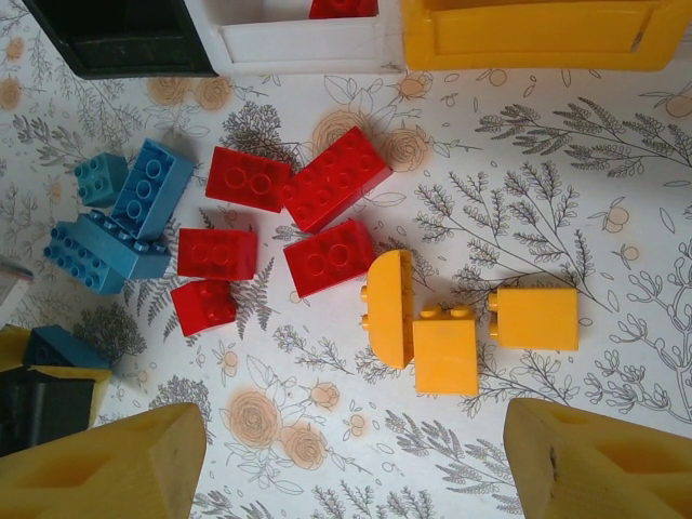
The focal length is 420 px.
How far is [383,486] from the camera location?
258 millimetres

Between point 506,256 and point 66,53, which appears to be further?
point 66,53

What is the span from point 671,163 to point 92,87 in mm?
401

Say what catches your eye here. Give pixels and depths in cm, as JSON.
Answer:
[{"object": "orange bin", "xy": [530, 44], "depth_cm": 19.8}, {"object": "black bin", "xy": [109, 44], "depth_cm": 27.5}, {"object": "white bin", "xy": [293, 49], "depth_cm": 23.7}]

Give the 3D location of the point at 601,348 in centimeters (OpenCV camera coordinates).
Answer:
(13.3, 4.7, 22.0)

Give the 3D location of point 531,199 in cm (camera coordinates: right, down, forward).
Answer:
(10.0, -3.3, 23.1)

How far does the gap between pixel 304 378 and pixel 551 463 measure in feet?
0.71

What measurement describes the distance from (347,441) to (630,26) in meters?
0.26

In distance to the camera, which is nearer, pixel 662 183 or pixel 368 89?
pixel 662 183

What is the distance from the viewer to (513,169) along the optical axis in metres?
0.23

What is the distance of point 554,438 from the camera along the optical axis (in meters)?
0.07

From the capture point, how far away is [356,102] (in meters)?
0.26

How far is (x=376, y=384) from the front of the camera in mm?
260

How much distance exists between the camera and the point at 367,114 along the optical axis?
0.26 m

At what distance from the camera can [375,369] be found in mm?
260

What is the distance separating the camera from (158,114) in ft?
1.03

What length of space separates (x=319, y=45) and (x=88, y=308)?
27.2 centimetres

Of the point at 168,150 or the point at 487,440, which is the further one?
the point at 168,150
